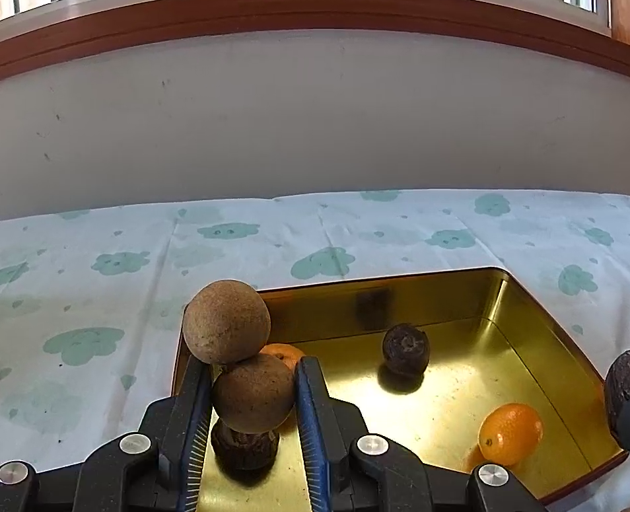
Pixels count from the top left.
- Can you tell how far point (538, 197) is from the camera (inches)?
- Roughly 21.8 inches.
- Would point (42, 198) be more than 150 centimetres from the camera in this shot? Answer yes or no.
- No
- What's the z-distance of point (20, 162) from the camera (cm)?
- Point (20, 162) sits about 56.6 centimetres away.
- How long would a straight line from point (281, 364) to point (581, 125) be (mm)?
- Approximately 815 millimetres.
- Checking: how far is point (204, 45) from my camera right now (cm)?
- Its depth is about 53.1 centimetres.
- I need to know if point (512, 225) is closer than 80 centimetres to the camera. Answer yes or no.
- Yes
